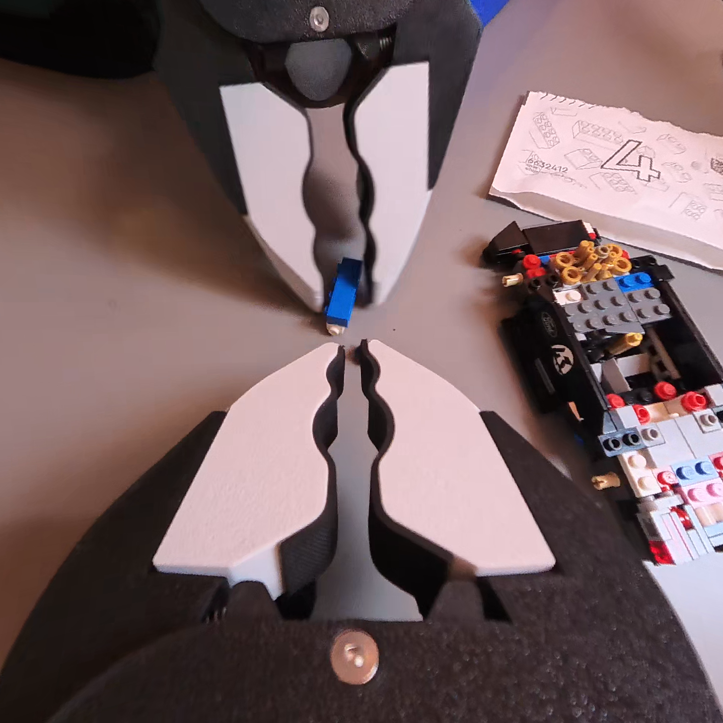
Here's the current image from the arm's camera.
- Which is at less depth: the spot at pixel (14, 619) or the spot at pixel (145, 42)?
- I'd say the spot at pixel (14, 619).
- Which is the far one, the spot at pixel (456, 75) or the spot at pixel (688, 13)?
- The spot at pixel (688, 13).
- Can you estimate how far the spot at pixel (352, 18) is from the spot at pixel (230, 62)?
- Roughly 39 millimeters in a straight line.
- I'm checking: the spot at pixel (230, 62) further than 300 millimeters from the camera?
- no
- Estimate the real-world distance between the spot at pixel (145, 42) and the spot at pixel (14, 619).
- Around 313 millimeters, point to point.
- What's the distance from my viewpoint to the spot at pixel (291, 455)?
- It's 83 millimeters away.
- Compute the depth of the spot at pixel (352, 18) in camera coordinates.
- It's roughly 123 millimeters from the lens.
